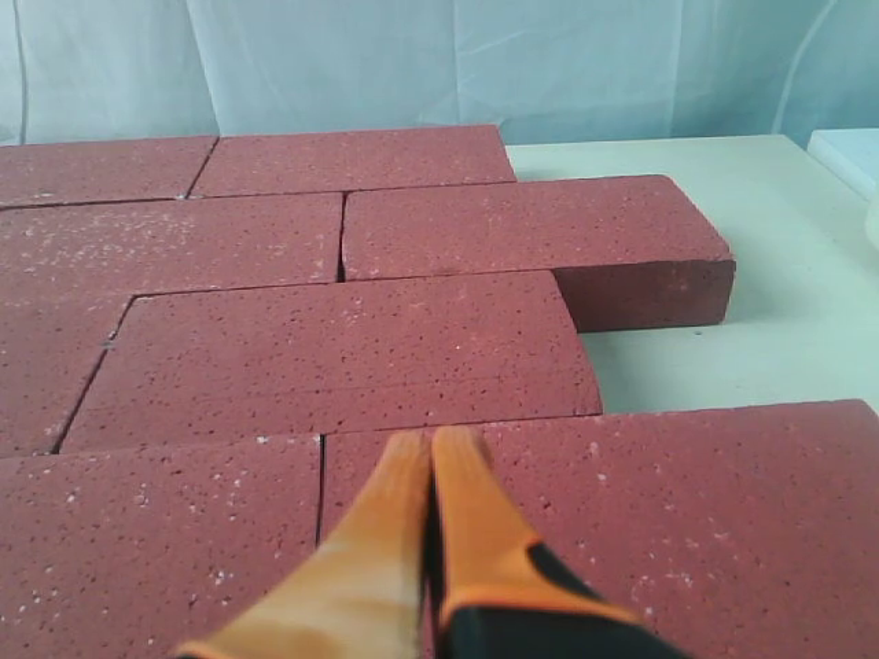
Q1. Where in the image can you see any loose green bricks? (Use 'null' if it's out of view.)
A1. null

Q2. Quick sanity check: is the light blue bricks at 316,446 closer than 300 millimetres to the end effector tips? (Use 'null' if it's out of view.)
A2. null

